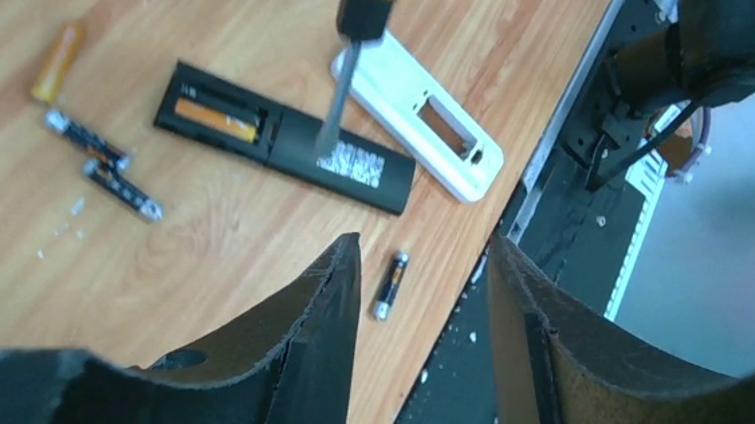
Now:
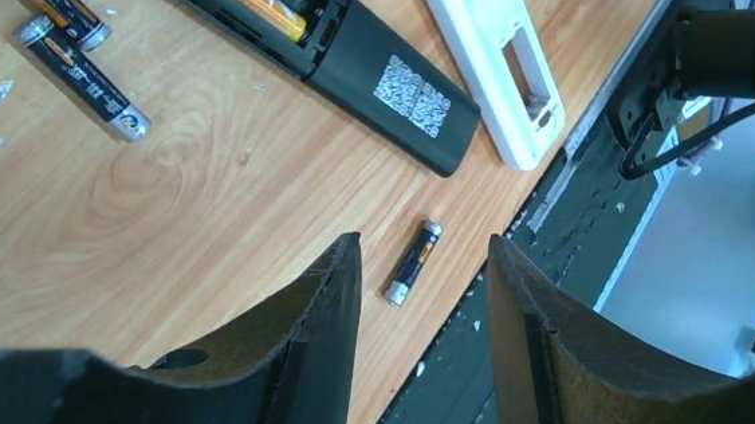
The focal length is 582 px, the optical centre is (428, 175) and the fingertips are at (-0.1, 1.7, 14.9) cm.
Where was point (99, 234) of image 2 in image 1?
[145, 284]
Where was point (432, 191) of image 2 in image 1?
[396, 230]
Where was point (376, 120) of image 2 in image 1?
[327, 182]
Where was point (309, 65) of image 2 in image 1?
[264, 154]
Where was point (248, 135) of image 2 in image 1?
[235, 208]
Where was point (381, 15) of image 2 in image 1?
[317, 113]
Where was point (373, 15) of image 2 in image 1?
[305, 113]
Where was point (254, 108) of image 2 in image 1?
[236, 190]
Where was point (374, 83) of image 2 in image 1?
[316, 157]
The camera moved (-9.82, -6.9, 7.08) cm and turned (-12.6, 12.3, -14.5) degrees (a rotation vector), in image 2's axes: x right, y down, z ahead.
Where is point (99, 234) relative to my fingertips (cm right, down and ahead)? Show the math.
In image 1: (145, 284)
Lens distortion: small
With the camera's turn undone = (145, 284) rotated by (12.6, -12.3, 14.5) degrees = (-33, 60)
Parallax in y = 60 - 234 = -174 px
Pixels from centre = 60 - 175 = -115 px
Depth = (focal length × move down - pixels from centre × move ahead) / parallax = (582 × (-6.9) - (-115) × 7.08) / (-174) = (-4015.8 - (-814.2)) / (-174) = -3201.6 / (-174) = 18.4 cm
Right of the camera = (x - centre x) × depth / focal length = (99 - 428) × 18.4 / 582 = -10.4 cm
Down from the camera = (y - centre y) × depth / focal length = (234 - 175) × 18.4 / 582 = 1.9 cm
From the fingertips = (right, down, depth) - fingertips = (-10.4, 1.9, 18.4) - (-0.1, 1.7, 14.9) = (-10.3, 0.2, 3.5) cm
If I closed now, would that point be between the fingertips? no
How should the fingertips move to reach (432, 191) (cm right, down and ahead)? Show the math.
In image 1: (396, 230)
Lens distortion: small
With the camera's turn undone = (396, 230) rotated by (12.6, -12.3, 14.5) degrees = (271, 75)
Parallax in x = 271 - 432 = -161 px
Pixels from centre = 271 - 428 = -157 px
Depth = (focal length × move right - pixels from centre × move ahead) / parallax = (582 × (-9.82) - (-157) × 7.08) / (-161) = (-5715.24 - (-1111.56)) / (-161) = -4603.68 / (-161) = 28.6 cm
Right of the camera = (x - centre x) × depth / focal length = (432 - 428) × 28.6 / 582 = 0.2 cm
Down from the camera = (y - centre y) × depth / focal length = (191 - 175) × 28.6 / 582 = 0.8 cm
From the fingertips = (right, down, depth) - fingertips = (0.2, 0.8, 28.6) - (-0.1, 1.7, 14.9) = (0.3, -0.9, 13.7) cm
If I closed now, would that point be between the fingertips? no
